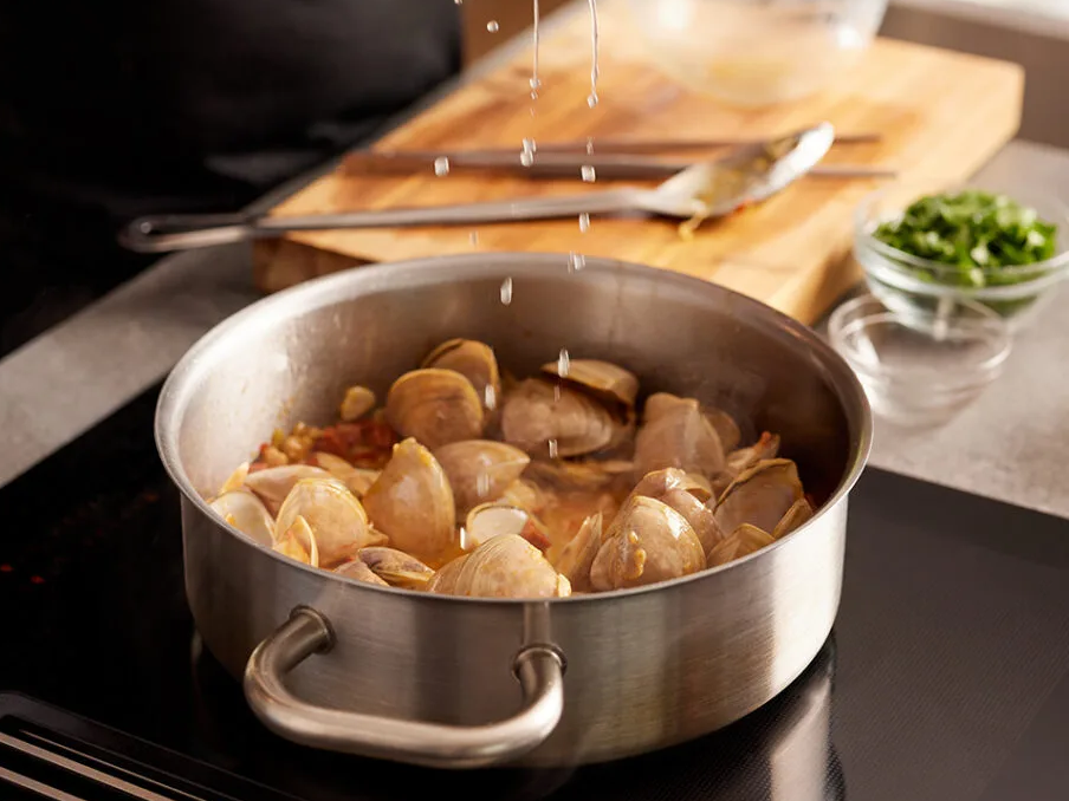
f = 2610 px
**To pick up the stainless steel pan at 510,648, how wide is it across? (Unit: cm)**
I'd estimate 23.0 centimetres.

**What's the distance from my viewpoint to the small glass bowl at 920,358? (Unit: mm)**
1162 millimetres or so.

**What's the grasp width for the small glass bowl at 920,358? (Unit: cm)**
Around 7.7 centimetres across.

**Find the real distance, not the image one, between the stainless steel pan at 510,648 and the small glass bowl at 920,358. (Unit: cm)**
Straight line: 36.2 centimetres.

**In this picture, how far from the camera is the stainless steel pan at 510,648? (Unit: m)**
Somewhere near 0.865 metres.

